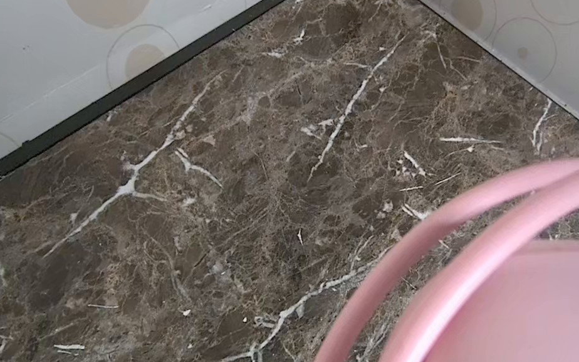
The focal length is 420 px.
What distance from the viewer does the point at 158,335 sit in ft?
1.336

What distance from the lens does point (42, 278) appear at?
17.08 inches

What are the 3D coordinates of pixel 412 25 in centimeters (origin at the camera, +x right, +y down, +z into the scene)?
(18.8, -21.5, 63.7)

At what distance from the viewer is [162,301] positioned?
42.4 centimetres

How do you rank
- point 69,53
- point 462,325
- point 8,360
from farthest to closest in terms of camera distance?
point 69,53 > point 8,360 > point 462,325

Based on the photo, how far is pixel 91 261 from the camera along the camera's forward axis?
443 mm

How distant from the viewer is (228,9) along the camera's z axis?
25.39 inches

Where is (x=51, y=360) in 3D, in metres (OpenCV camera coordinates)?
(-0.211, 0.153, 0.396)

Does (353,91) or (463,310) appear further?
(353,91)

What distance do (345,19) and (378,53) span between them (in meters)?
0.074

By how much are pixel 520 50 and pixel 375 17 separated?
0.240 m

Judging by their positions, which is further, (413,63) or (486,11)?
(486,11)

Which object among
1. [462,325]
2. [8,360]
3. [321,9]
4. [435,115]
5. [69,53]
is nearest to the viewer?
[462,325]

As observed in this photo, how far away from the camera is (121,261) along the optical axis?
44.3 centimetres

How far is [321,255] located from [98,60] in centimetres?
34.4

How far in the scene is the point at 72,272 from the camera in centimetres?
43.7

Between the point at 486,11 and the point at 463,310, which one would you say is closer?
the point at 463,310

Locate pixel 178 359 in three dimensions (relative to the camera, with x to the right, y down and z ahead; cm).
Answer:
(-10.2, 15.7, 39.7)

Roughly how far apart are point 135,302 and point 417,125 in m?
0.384

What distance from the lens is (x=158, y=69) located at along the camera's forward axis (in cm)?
59.5

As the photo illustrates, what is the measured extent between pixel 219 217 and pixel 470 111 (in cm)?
35.8

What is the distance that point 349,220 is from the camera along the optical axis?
0.473m

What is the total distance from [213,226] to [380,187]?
0.196m
